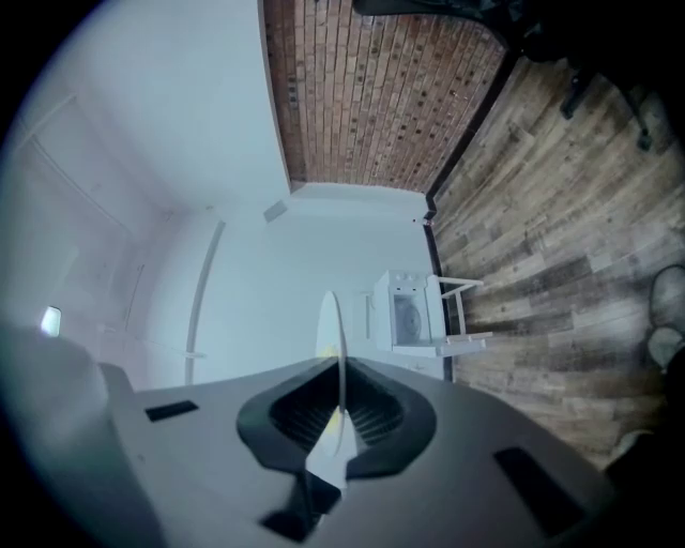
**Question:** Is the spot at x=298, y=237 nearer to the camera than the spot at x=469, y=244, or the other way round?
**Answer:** spot at x=469, y=244

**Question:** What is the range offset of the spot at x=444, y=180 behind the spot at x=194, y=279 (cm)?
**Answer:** 17

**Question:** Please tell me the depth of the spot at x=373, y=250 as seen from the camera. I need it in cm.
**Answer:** 136

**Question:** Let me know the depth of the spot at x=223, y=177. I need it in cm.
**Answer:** 104

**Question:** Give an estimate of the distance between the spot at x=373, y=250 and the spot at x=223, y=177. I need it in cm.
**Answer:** 142

